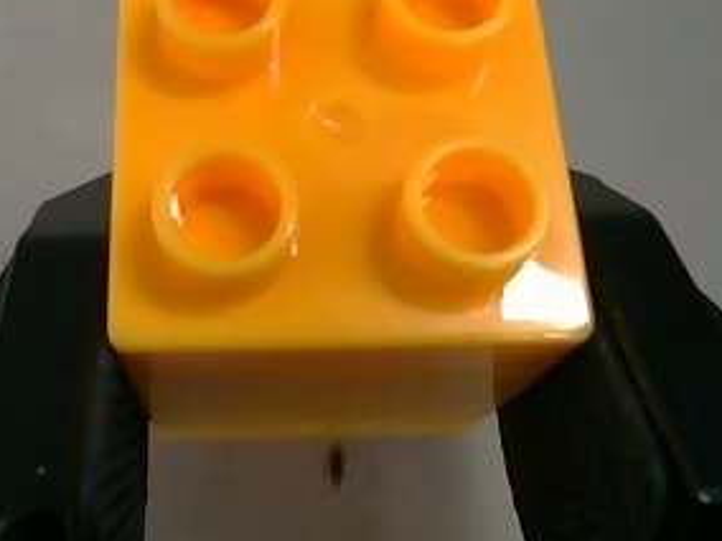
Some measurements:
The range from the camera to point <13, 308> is 7.2 centimetres.
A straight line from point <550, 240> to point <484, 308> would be 0.8 centimetres long.
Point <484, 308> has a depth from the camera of 7.3 centimetres.
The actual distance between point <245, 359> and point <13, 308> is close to 1.8 centimetres.
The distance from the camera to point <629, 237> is 8.3 centimetres.
